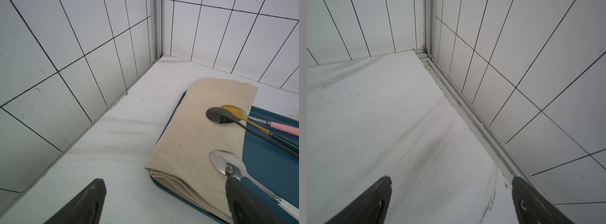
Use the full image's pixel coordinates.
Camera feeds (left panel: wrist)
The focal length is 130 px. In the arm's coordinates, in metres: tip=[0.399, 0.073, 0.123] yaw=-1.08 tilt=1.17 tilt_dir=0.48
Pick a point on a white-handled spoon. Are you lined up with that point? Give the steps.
White-handled spoon: pixel (225, 165)
Going straight down, the gripper lands at: (156, 203)
Offset right in the image ≈ 0.108 m
Offset up in the image ≈ 0.045 m
Image right, in the arm's axes = (cos(yaw), sin(yaw)) = (cos(-1.08), sin(-1.08)) = (0.471, -0.882)
Image up, in the arm's axes = (-sin(yaw), cos(yaw)) = (0.882, 0.471)
Move = offset right × image right + offset up × image up = 0.108 × (0.471, -0.882) + 0.045 × (0.882, 0.471) = (0.091, -0.074) m
New position = tip + move = (0.399, 0.073) + (0.091, -0.074) = (0.490, -0.001) m
Length of the move = √(0.091² + (-0.074)²) = 0.117 m
Lined up (within 0.02 m)? 0.117 ≥ 0.02, so no
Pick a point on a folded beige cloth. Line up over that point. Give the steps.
Folded beige cloth: pixel (200, 124)
Going straight down, the gripper lands at: (156, 203)
Offset right in the image ≈ 0.083 m
Offset up in the image ≈ 0.119 m
Image right, in the arm's axes = (cos(yaw), sin(yaw)) = (cos(-1.08), sin(-1.08)) = (0.471, -0.882)
Image up, in the arm's axes = (-sin(yaw), cos(yaw)) = (0.882, 0.471)
Move = offset right × image right + offset up × image up = 0.083 × (0.471, -0.882) + 0.119 × (0.882, 0.471) = (0.144, -0.017) m
New position = tip + move = (0.399, 0.073) + (0.144, -0.017) = (0.543, 0.056) m
Length of the move = √(0.144² + (-0.017)²) = 0.145 m
Lined up before moving (within 0.02 m)? 0.145 ≥ 0.02, so no
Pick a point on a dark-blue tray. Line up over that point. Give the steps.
Dark-blue tray: pixel (279, 163)
Going straight down, the gripper lands at: (156, 203)
Offset right in the image ≈ 0.206 m
Offset up in the image ≈ 0.052 m
Image right, in the arm's axes = (cos(yaw), sin(yaw)) = (cos(-1.08), sin(-1.08)) = (0.471, -0.882)
Image up, in the arm's axes = (-sin(yaw), cos(yaw)) = (0.882, 0.471)
Move = offset right × image right + offset up × image up = 0.206 × (0.471, -0.882) + 0.052 × (0.882, 0.471) = (0.143, -0.157) m
New position = tip + move = (0.399, 0.073) + (0.143, -0.157) = (0.542, -0.084) m
Length of the move = √(0.143² + (-0.157)²) = 0.212 m
Lined up before moving (within 0.02 m)? 0.212 ≥ 0.02, so no
